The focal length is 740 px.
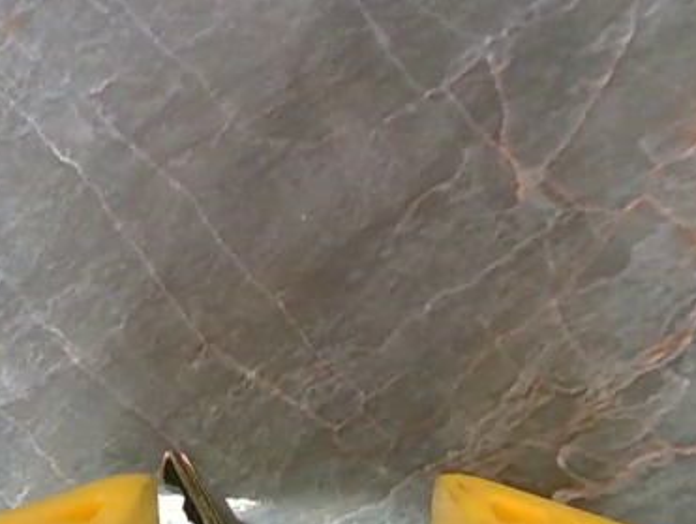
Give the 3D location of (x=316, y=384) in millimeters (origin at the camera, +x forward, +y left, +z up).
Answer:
(93, 4, -15)

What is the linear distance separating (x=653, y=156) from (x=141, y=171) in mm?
58

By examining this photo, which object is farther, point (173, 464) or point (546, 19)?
point (173, 464)

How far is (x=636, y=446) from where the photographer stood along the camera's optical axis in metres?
0.090

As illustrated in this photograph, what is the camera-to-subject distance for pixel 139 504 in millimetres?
83

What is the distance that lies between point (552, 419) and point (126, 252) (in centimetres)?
5.6

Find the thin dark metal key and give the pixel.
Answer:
[207,523]

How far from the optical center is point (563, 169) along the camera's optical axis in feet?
0.268

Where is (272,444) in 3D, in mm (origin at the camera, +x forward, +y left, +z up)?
(96, 10, -24)

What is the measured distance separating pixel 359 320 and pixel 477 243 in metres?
0.017

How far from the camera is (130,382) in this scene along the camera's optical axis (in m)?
0.096

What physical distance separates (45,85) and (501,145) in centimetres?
5.4

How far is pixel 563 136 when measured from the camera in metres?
0.081

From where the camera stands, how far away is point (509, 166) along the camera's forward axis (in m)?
0.082

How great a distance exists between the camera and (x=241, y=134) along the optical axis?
0.085 meters

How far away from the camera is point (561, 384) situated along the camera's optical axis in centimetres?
8.9
